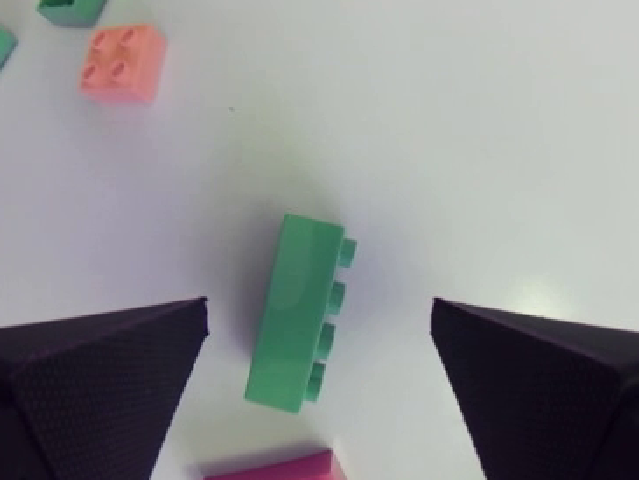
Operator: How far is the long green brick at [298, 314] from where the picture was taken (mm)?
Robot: 121 millimeters.
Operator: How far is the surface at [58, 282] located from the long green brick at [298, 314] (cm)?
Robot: 12.5 centimeters.
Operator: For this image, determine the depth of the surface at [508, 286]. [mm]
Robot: 146 millimeters.
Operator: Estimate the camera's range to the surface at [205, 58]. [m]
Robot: 0.156 meters.
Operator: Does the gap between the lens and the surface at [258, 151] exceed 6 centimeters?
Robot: Yes.
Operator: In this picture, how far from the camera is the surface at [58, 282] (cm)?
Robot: 16.1 centimeters.
